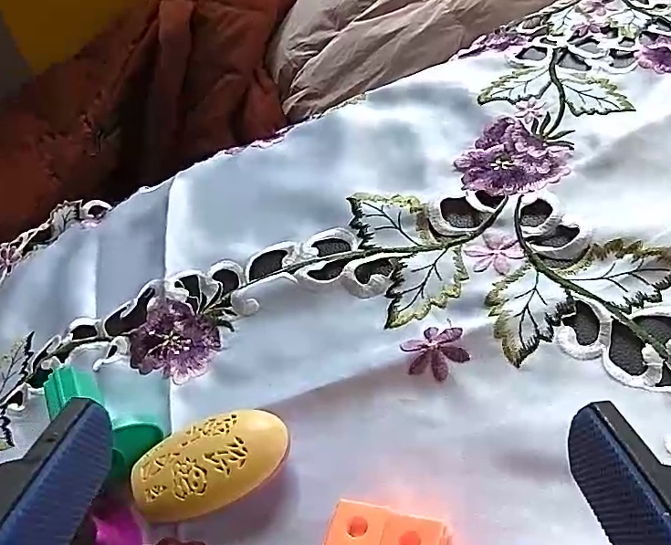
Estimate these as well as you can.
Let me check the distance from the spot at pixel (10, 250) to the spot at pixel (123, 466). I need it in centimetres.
27.7 centimetres.
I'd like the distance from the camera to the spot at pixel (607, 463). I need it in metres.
0.093 metres.
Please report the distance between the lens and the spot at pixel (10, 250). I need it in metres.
0.428 metres.
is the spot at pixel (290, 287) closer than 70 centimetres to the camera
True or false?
True.
